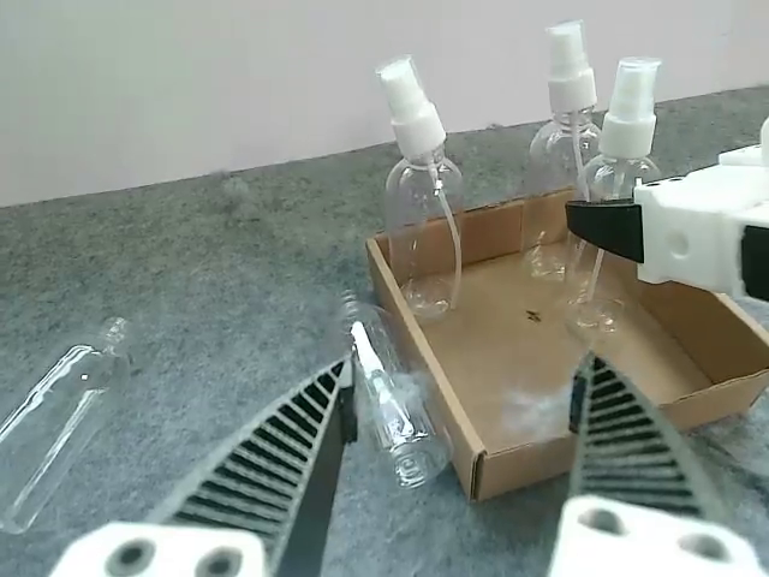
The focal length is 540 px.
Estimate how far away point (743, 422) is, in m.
0.26
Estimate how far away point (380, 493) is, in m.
0.25
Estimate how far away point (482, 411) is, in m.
0.27
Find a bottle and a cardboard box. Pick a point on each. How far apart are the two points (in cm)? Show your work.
Bottle: at (423, 192), depth ≈ 27.4 cm
Cardboard box: at (500, 357), depth ≈ 29.9 cm
Offset in the image plane ≈ 9.7 cm
Depth offset = 29.9 - 27.4 = 2.5 cm
Straight-line distance = √(offset in the image plane² + depth offset²) = √(9.7² + 2.5²) = 10.0 cm
